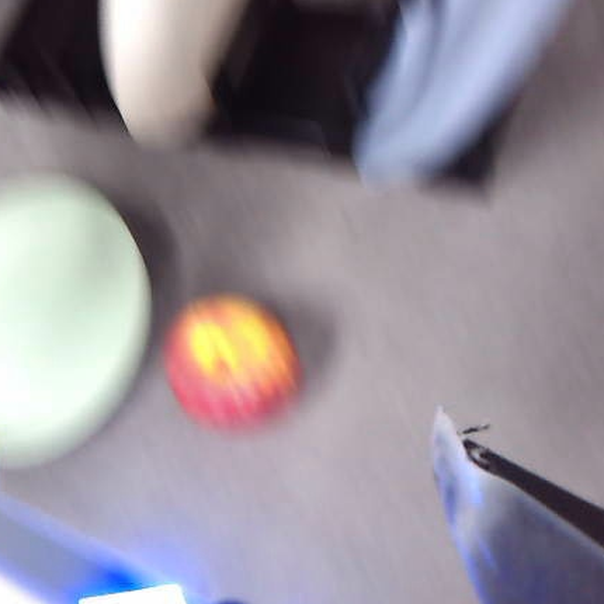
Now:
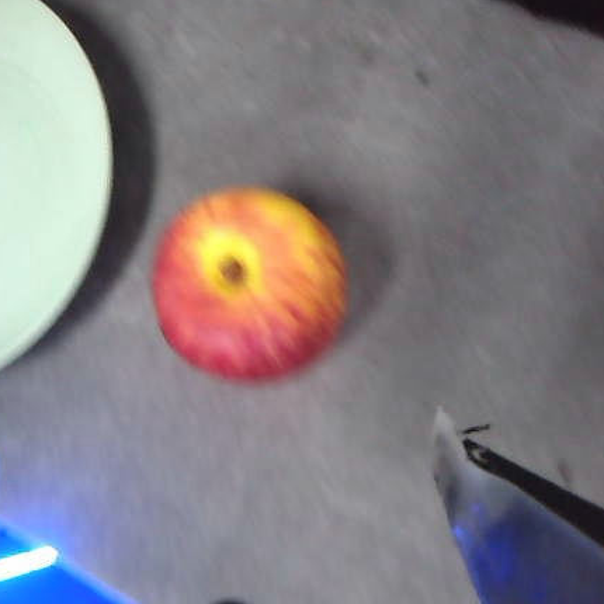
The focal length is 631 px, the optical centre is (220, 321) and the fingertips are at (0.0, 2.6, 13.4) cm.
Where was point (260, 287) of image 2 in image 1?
[244, 363]
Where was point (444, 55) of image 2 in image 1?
[367, 222]
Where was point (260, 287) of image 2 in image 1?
[244, 363]
